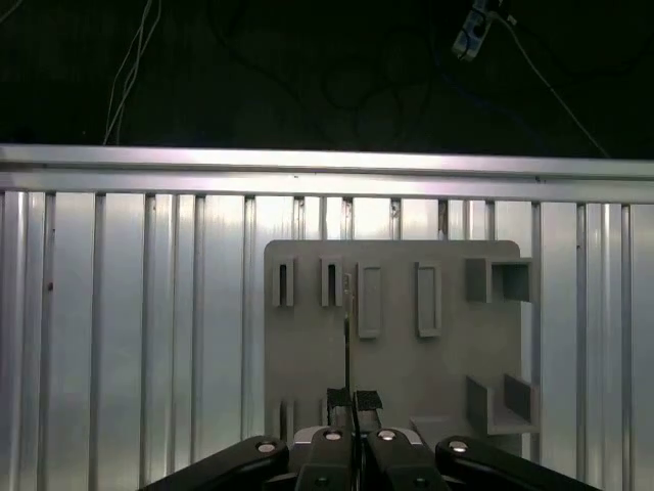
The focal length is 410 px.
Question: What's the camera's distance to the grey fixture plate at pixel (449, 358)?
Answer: Roughly 32.3 centimeters.

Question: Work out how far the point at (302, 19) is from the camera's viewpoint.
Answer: I'd estimate 117.0 centimeters.

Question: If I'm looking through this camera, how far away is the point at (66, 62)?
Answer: The point at (66, 62) sits about 114.5 centimeters away.

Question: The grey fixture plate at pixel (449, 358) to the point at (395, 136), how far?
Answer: Approximately 95.4 centimeters.

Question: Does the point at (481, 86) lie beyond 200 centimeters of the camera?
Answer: no

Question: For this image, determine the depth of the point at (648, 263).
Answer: Roughly 34.2 centimeters.

